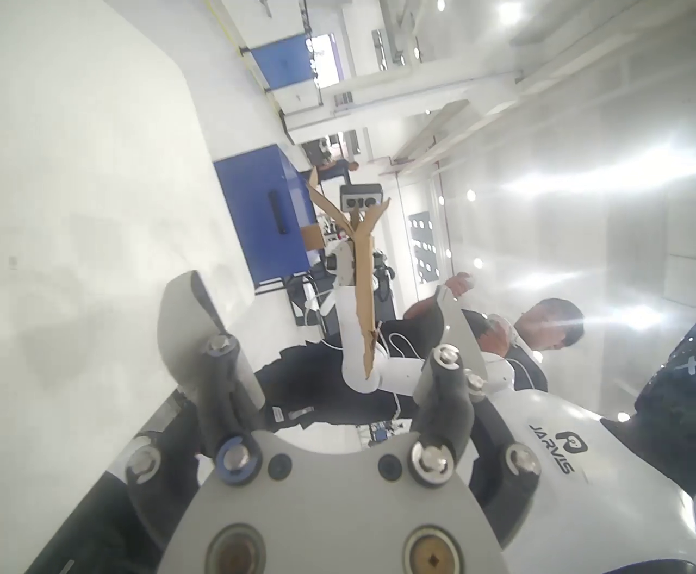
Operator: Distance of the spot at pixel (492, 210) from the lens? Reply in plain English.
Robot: As far as I can tell, the spot at pixel (492, 210) is 5.69 meters from the camera.
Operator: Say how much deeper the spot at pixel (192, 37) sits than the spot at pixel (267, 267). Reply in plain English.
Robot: Relative to the spot at pixel (267, 267), the spot at pixel (192, 37) is further back by 1.42 meters.
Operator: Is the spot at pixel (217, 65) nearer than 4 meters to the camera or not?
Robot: Yes
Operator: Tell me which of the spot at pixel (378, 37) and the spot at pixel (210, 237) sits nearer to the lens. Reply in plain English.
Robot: The nearer to the camera, of the spot at pixel (378, 37) and the spot at pixel (210, 237), is the spot at pixel (210, 237).
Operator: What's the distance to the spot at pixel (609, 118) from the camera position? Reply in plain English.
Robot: The depth of the spot at pixel (609, 118) is 3.34 meters.
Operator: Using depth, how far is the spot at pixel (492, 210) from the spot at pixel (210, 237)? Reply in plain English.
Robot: distance from the spot at pixel (492, 210) to the spot at pixel (210, 237) is roughly 6.54 meters
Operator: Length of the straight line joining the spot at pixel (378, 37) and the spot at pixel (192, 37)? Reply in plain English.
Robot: Between the spot at pixel (378, 37) and the spot at pixel (192, 37), the distance is 5.01 meters.
